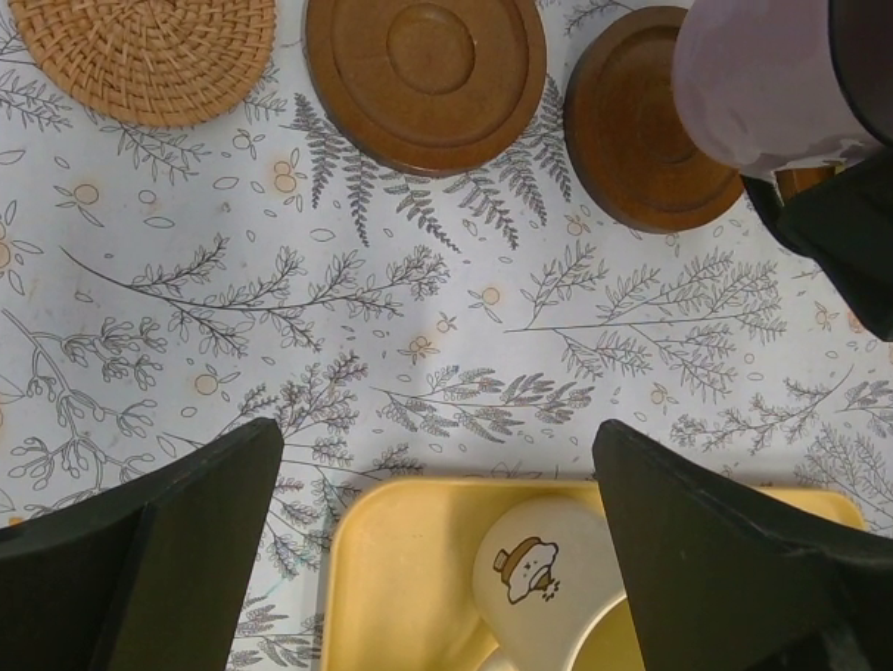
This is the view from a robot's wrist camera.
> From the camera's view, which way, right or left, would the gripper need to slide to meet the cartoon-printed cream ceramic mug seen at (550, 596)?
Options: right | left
right
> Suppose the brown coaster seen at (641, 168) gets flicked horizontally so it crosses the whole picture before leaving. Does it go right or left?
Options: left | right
left
